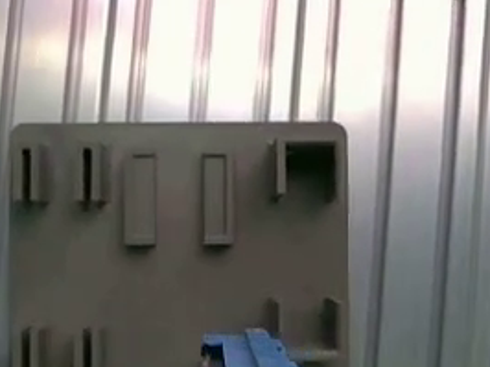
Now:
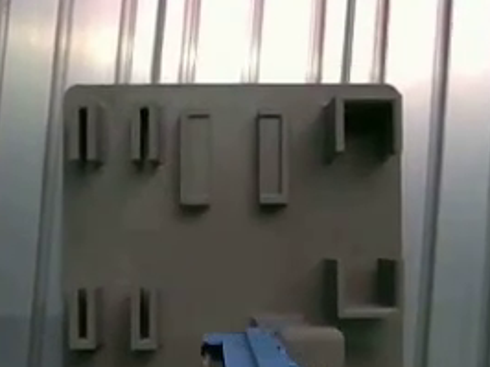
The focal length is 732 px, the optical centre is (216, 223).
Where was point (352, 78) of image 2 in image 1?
[300, 113]
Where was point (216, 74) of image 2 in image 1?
[163, 111]
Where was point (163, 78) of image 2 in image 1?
[110, 115]
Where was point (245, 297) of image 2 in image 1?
[191, 336]
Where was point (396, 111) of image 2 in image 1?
[340, 152]
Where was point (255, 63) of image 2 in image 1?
[202, 98]
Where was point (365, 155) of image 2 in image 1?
[311, 195]
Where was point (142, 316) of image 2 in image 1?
[86, 357]
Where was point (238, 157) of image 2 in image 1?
[184, 196]
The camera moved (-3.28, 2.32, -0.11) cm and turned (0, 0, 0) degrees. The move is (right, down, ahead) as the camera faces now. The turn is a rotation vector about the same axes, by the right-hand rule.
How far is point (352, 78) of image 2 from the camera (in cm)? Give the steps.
Same point in image 1: (300, 113)
Lens distortion: small
Without the rotation = (300, 113) rotated by (0, 0, 0) degrees = (300, 113)
Shift in x = 300 - 352 = -52 px
Pixels from centre = 300 - 216 = 84 px
Depth = (focal length × move right - pixels from centre × move ahead) / shift = (732 × (-3.28) - 84 × (-0.11)) / (-52) = (-2400.96 - (-9.24)) / (-52) = -2391.72 / (-52) = 46.0 cm
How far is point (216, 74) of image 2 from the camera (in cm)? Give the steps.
Same point in image 1: (163, 111)
Lens distortion: small
Without the rotation = (163, 111) rotated by (0, 0, 0) degrees = (163, 111)
Shift in x = 163 - 216 = -53 px
Pixels from centre = 163 - 216 = -53 px
Depth = (focal length × move right - pixels from centre × move ahead) / shift = (732 × (-3.28) - (-53) × (-0.11)) / (-53) = (-2400.96 - 5.83) / (-53) = -2406.79 / (-53) = 45.4 cm
